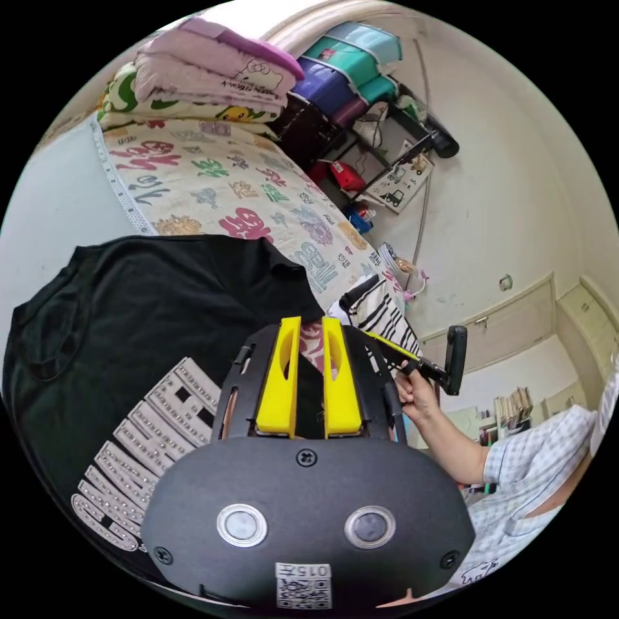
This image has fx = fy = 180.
Tell me the distance from the viewpoint to the surface at <401, 205>. (in meters) 1.550 metres
What distance separates the surface at <223, 256> from the surface at <401, 205> (meters)? 1.952 metres
How far are the surface at <256, 202> and the surface at <214, 461> from each other (meters)? 0.581 metres
Does the camera see the surface at <424, 246> from a shorter distance than the surface at <311, 169>? No
Any idea how far the surface at <424, 246> is from the surface at <311, 169> (meters)? 1.418 metres
Looking at this photo, would you say the surface at <214, 461> is nearer to the camera than the surface at <223, 256>? Yes
Depth of the surface at <257, 402> from the viewer (meters)? 0.067 metres
